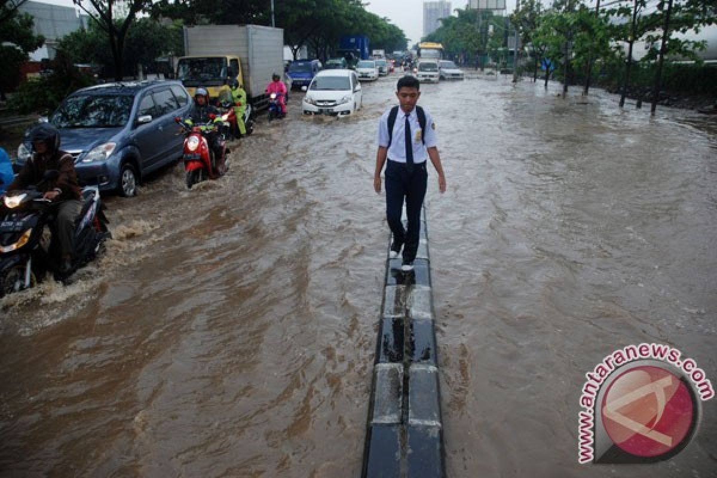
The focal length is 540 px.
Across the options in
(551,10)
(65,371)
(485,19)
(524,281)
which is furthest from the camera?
(485,19)

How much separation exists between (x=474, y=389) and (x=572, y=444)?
2.38ft

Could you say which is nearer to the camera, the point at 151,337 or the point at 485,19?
the point at 151,337

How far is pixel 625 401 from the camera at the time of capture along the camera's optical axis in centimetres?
314

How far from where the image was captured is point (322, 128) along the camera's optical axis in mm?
16422

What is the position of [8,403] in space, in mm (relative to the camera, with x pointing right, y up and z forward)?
(-2367, -1110, 3643)

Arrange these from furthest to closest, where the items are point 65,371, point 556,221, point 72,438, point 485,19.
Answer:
1. point 485,19
2. point 556,221
3. point 65,371
4. point 72,438

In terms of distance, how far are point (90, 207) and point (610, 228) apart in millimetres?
6341

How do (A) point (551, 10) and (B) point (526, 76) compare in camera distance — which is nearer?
(A) point (551, 10)

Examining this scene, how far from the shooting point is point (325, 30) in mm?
47938

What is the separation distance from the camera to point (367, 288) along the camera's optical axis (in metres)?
5.29

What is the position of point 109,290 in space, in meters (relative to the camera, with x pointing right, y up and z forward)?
(-2.47, -0.51, 5.33)

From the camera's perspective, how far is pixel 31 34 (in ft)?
56.6

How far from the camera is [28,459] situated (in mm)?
3129

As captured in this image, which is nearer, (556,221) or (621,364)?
(621,364)

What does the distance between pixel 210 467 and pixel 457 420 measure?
1.51m

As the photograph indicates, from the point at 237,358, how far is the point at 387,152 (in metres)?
2.27

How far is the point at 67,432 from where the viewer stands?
11.0 ft

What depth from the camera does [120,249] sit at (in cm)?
645

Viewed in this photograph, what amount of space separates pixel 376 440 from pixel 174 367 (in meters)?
1.79

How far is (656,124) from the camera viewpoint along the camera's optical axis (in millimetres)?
17031

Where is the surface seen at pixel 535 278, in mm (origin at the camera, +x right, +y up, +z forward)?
(1803, -406, 5500)

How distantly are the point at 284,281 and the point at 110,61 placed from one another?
36.9 meters
